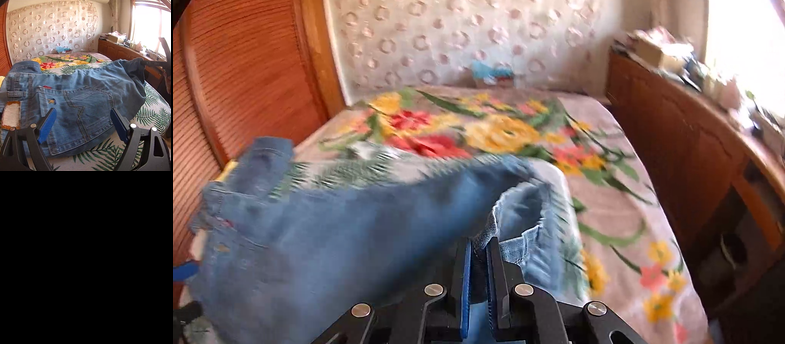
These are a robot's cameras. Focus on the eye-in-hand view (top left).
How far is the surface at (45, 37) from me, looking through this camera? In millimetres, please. 1448 millimetres
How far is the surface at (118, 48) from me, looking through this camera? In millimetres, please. 1464 millimetres
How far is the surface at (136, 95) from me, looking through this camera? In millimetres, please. 182 millimetres
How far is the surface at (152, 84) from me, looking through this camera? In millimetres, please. 972 millimetres
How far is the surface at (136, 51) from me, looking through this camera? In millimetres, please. 1243 millimetres
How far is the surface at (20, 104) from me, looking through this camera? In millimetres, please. 134 millimetres
